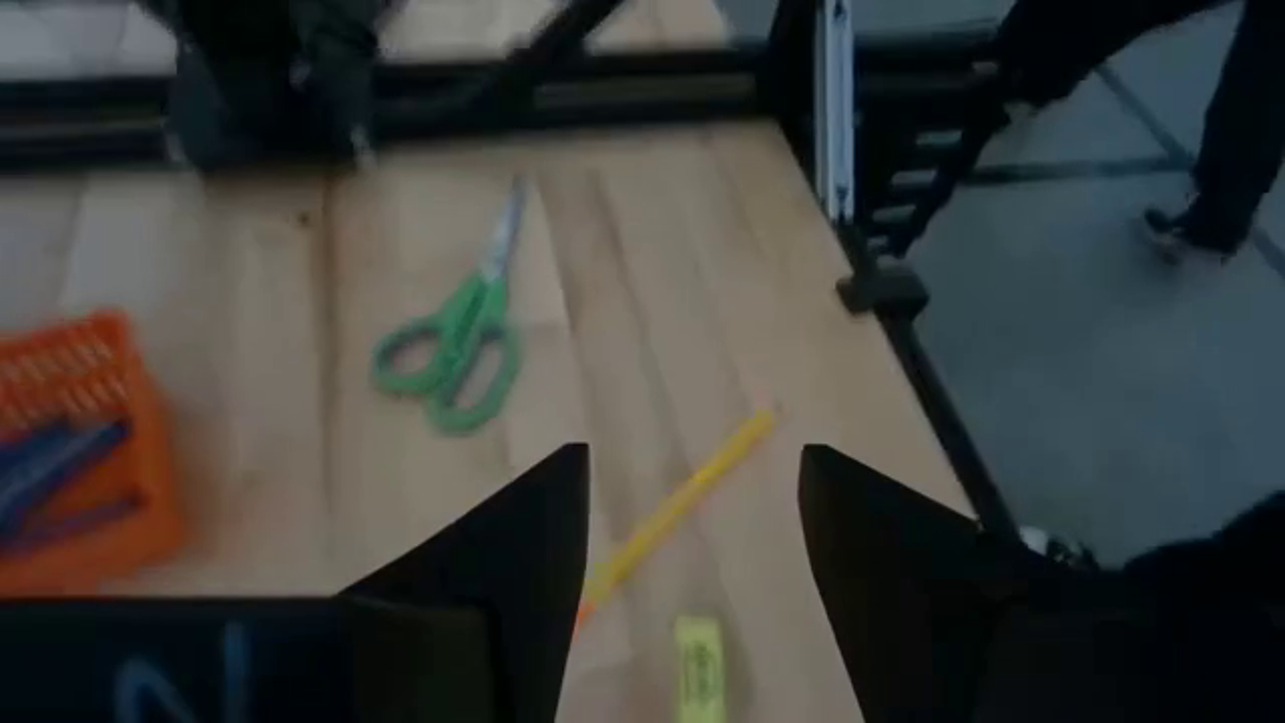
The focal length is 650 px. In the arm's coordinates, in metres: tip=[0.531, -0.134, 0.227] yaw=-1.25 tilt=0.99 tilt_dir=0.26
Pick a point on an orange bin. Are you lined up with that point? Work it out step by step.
Orange bin: pixel (81, 452)
Spot straight below the gripper: (623, 709)
Gap right in the picture: about -0.266 m
Gap up in the picture: about 0.103 m
Picture right, in the arm's axes = (cos(yaw), sin(yaw)) = (cos(-1.25), sin(-1.25)) = (0.315, -0.949)
Picture up, in the arm's axes = (-sin(yaw), cos(yaw)) = (0.949, 0.315)
Move = gap right * picture right + gap up * picture up = -0.266 * (0.315, -0.949) + 0.103 * (0.949, 0.315) = (0.014, 0.285) m
New position = tip + move = (0.531, -0.134) + (0.014, 0.285) = (0.545, 0.151) m
Length of the move = sqrt(0.014^2 + 0.285^2) = 0.285 m
Lined up (within 0.02 m)? 0.285 >= 0.02, so no
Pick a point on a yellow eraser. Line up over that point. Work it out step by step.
Yellow eraser: pixel (699, 669)
Spot straight below the gripper: (623, 709)
Gap right in the picture: about 0.034 m
Gap up in the picture: about 0.017 m
Picture right, in the arm's axes = (cos(yaw), sin(yaw)) = (cos(-1.25), sin(-1.25)) = (0.315, -0.949)
Picture up, in the arm's axes = (-sin(yaw), cos(yaw)) = (0.949, 0.315)
Move = gap right * picture right + gap up * picture up = 0.034 * (0.315, -0.949) + 0.017 * (0.949, 0.315) = (0.027, -0.027) m
New position = tip + move = (0.531, -0.134) + (0.027, -0.027) = (0.558, -0.161) m
Length of the move = sqrt(0.027^2 + (-0.027)^2) = 0.038 m
Lined up before the move (within 0.02 m)? 0.038 >= 0.02, so no
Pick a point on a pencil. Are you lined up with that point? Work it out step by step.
Pencil: pixel (673, 511)
Spot straight below the gripper: (623, 709)
Gap right in the picture: about 0.023 m
Gap up in the picture: about 0.090 m
Picture right, in the arm's axes = (cos(yaw), sin(yaw)) = (cos(-1.25), sin(-1.25)) = (0.315, -0.949)
Picture up, in the arm's axes = (-sin(yaw), cos(yaw)) = (0.949, 0.315)
Move = gap right * picture right + gap up * picture up = 0.023 * (0.315, -0.949) + 0.090 * (0.949, 0.315) = (0.093, 0.007) m
New position = tip + move = (0.531, -0.134) + (0.093, 0.007) = (0.624, -0.127) m
Length of the move = sqrt(0.093^2 + 0.007^2) = 0.093 m
Lined up (within 0.02 m)? 0.093 >= 0.02, so no
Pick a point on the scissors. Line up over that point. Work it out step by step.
Scissors: pixel (460, 346)
Spot straight below the gripper: (623, 709)
Gap right in the picture: about -0.097 m
Gap up in the picture: about 0.180 m
Picture right, in the arm's axes = (cos(yaw), sin(yaw)) = (cos(-1.25), sin(-1.25)) = (0.315, -0.949)
Picture up, in the arm's axes = (-sin(yaw), cos(yaw)) = (0.949, 0.315)
Move = gap right * picture right + gap up * picture up = -0.097 * (0.315, -0.949) + 0.180 * (0.949, 0.315) = (0.140, 0.149) m
New position = tip + move = (0.531, -0.134) + (0.140, 0.149) = (0.671, 0.015) m
Length of the move = sqrt(0.140^2 + 0.149^2) = 0.204 m
Lined up before the move (within 0.02 m)? 0.204 >= 0.02, so no
